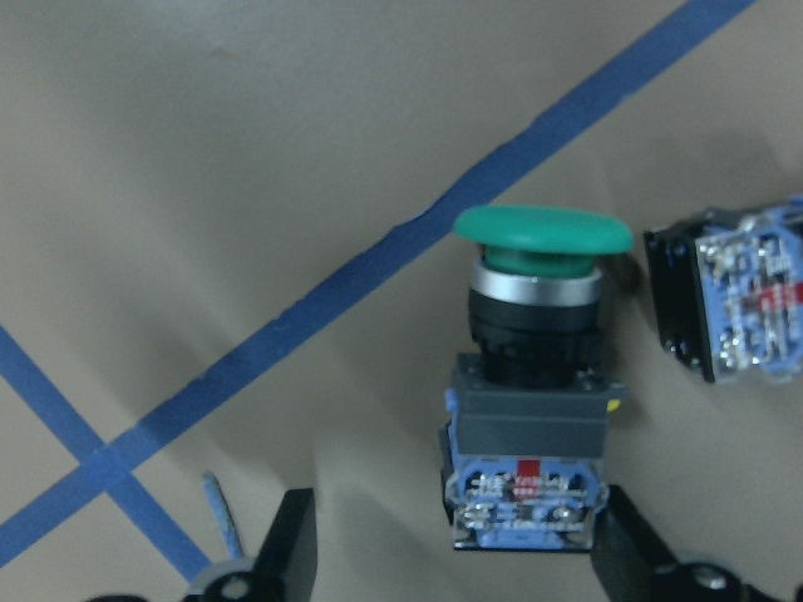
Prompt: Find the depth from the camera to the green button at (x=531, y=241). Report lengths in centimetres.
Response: 11.6cm.

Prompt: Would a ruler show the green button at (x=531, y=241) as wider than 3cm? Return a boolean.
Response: False

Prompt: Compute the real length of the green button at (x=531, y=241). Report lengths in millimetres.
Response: 35mm.

